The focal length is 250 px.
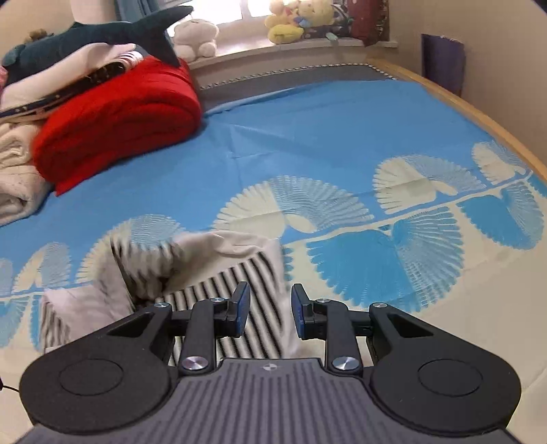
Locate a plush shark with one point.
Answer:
(102,34)

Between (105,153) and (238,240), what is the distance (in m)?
0.587

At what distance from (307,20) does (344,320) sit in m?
1.331

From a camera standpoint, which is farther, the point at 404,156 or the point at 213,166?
the point at 213,166

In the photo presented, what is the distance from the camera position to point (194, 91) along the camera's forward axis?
2.309ft

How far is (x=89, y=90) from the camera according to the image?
55.5 cm

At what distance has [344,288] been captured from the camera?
12.89 inches

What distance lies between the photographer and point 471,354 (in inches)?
1.89

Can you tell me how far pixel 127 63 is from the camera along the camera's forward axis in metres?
0.590

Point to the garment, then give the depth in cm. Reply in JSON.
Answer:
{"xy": [239, 273], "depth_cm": 35.0}

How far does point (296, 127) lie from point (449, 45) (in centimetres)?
86.3

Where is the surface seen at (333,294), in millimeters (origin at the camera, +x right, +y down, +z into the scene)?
(83, 88, 324)

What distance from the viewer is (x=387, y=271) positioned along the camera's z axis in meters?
0.329

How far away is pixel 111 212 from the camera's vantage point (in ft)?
1.750

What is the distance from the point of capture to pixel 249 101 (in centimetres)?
79.3

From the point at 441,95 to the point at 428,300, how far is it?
73.6cm

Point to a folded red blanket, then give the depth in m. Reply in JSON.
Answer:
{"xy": [116, 119], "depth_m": 0.568}

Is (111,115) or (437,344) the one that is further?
(111,115)

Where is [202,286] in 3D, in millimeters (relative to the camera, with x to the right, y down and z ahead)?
(-96, 82, 348)

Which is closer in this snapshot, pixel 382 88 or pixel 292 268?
pixel 292 268
